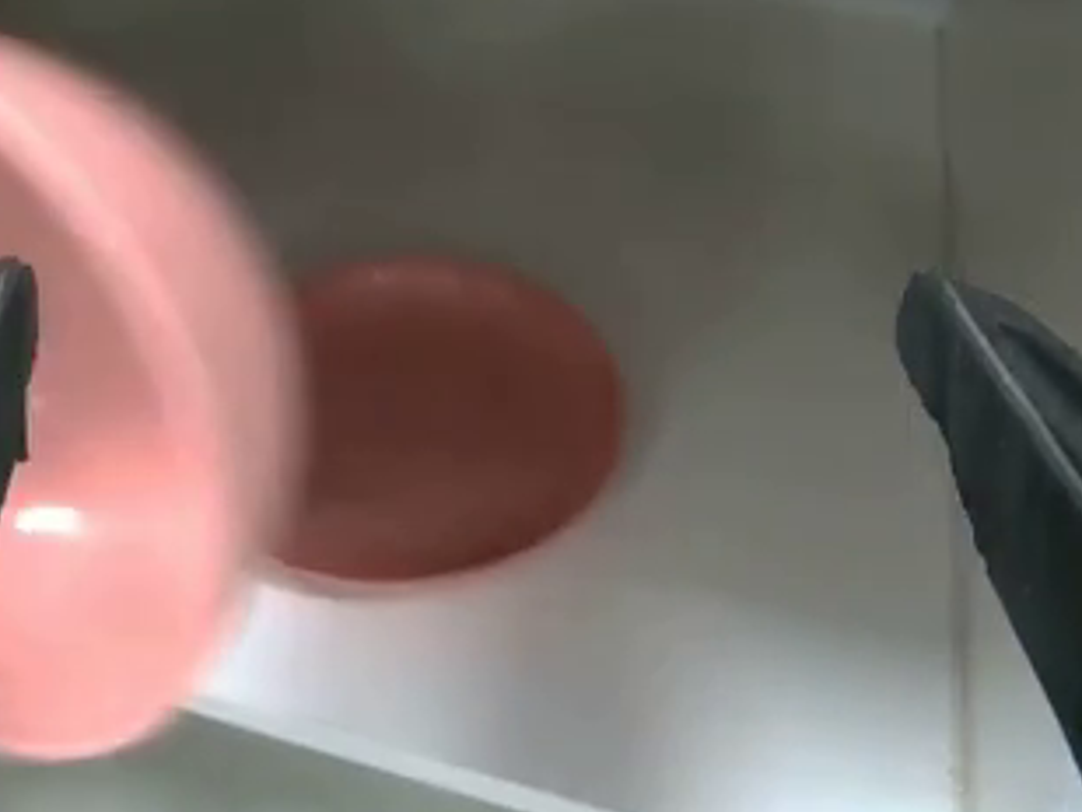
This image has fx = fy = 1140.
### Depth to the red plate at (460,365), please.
17.7 inches

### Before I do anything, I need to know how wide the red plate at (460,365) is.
4.6 inches

